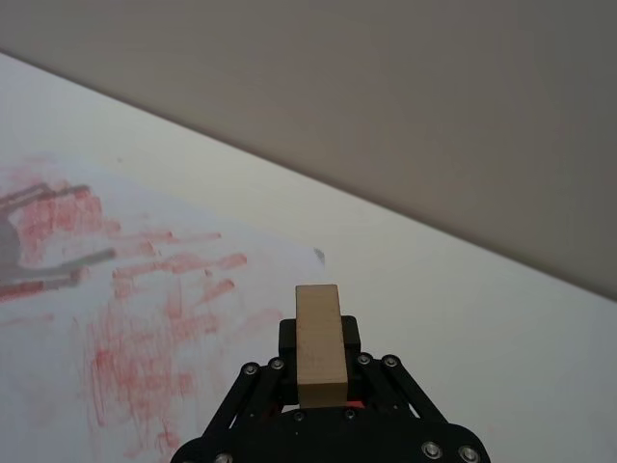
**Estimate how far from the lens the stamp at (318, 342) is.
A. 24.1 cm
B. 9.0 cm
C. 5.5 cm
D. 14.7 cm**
D

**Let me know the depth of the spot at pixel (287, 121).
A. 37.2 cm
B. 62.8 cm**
A

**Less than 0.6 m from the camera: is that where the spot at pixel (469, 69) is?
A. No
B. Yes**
B

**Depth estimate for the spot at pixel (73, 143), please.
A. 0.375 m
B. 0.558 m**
A

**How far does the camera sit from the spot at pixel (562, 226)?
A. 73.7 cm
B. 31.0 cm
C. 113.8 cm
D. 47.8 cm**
B

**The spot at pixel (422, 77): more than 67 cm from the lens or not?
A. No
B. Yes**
A

